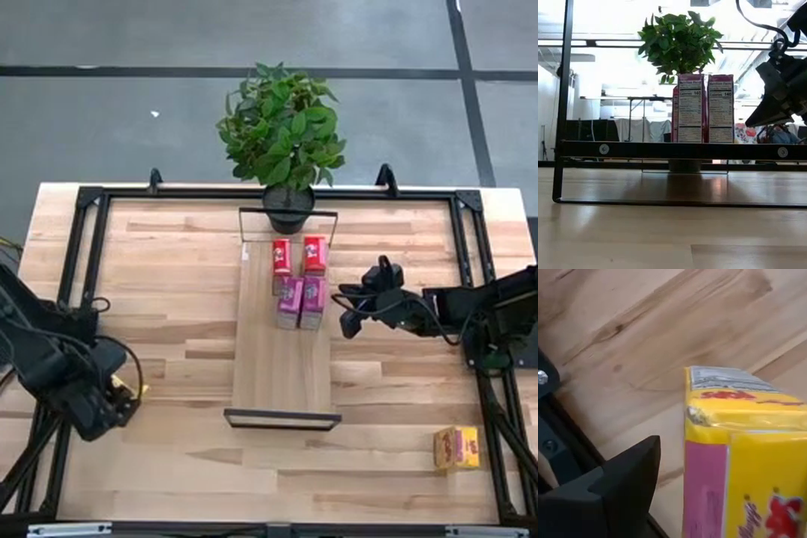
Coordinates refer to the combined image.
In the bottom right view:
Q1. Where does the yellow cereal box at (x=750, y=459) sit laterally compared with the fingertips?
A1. For the yellow cereal box at (x=750, y=459): 3 millimeters right.

